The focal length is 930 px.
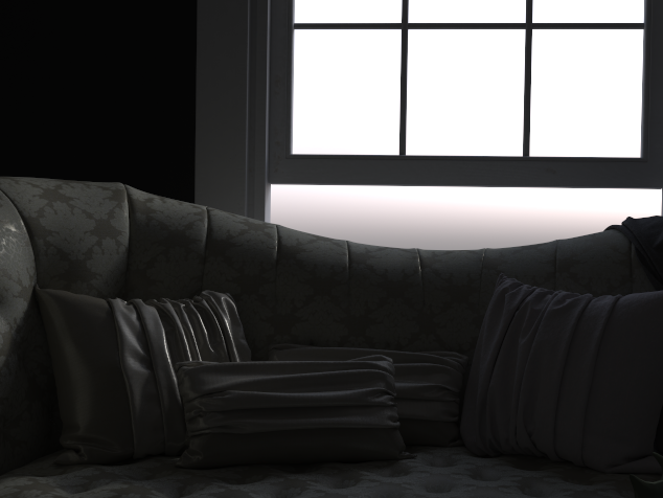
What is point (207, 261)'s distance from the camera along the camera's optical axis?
2.63m

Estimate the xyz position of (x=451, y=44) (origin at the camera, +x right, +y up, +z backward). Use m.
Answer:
(0.42, 0.71, -3.22)

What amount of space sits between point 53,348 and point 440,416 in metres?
0.97

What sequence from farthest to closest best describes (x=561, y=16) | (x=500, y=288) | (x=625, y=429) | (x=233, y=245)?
1. (x=561, y=16)
2. (x=233, y=245)
3. (x=500, y=288)
4. (x=625, y=429)

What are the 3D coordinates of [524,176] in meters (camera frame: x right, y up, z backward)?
(0.66, 0.25, -3.16)

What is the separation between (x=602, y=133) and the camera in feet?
10.3

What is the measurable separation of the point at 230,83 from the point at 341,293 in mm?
987

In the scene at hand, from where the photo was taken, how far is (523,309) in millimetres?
2324

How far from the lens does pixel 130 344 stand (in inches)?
88.6

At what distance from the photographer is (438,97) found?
3225 mm

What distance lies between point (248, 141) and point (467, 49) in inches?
32.4

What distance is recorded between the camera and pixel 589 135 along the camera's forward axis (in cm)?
316

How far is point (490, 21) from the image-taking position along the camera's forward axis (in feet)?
10.5

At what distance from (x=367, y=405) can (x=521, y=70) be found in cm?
152

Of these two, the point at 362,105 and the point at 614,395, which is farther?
the point at 362,105

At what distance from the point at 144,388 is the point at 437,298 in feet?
2.79

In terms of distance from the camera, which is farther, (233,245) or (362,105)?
(362,105)

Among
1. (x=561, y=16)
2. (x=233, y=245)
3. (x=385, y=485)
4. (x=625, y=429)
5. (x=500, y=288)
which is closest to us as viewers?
(x=385, y=485)

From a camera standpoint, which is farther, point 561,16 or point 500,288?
point 561,16

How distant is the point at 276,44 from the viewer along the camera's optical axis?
129 inches

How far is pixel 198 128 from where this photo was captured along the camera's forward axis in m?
3.22

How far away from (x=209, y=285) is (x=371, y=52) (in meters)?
1.12

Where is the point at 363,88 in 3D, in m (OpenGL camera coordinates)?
(0.11, 0.56, -3.26)
